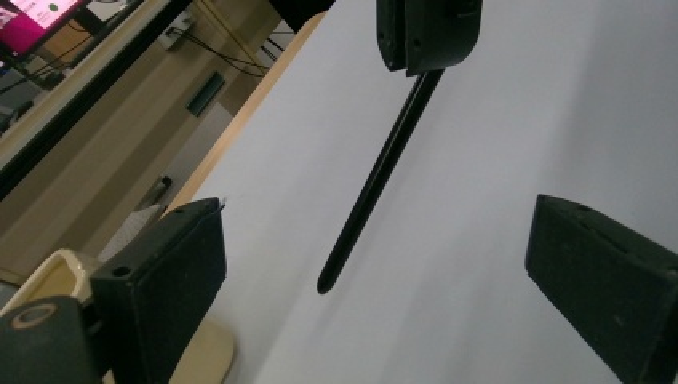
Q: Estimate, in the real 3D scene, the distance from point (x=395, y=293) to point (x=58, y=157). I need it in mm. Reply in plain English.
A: A straight line from point (x=395, y=293) to point (x=58, y=157) would be 1330 mm long.
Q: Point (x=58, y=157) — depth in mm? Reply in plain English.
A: The distance from the camera to point (x=58, y=157) is 1117 mm.
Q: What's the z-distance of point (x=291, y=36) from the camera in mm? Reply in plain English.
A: In this image, the depth of point (x=291, y=36) is roughly 1816 mm.
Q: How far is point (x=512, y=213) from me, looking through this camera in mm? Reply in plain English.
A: The distance from the camera to point (x=512, y=213) is 184 mm.
